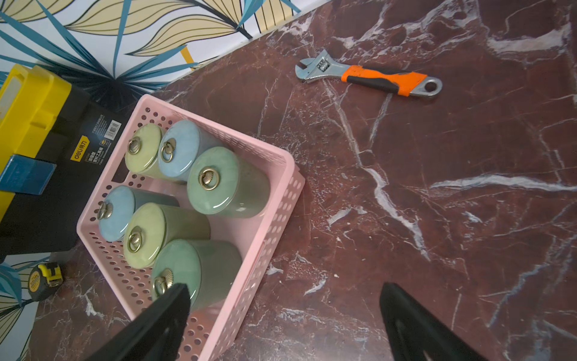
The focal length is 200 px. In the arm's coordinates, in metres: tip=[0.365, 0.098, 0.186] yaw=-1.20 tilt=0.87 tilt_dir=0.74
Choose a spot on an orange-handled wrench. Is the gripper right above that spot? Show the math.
Orange-handled wrench: at (368, 75)
Going straight down, the gripper lands at: (340, 268)
Offset right in the image ≈ 0.060 m
Offset up in the image ≈ 0.230 m
Image right, in the arm's axes = (cos(yaw), sin(yaw)) = (cos(-1.20), sin(-1.20)) = (0.362, -0.932)
Image up, in the arm's axes = (-sin(yaw), cos(yaw)) = (0.932, 0.362)
Move = offset right × image right + offset up × image up = 0.060 × (0.362, -0.932) + 0.230 × (0.932, 0.362) = (0.236, 0.027) m
Goal = tip + move = (0.365, 0.098) + (0.236, 0.027) = (0.601, 0.125) m
Distance to move = √(0.236² + 0.027²) = 0.238 m
Lined up (within 0.02 m)? 0.238 ≥ 0.02, so no
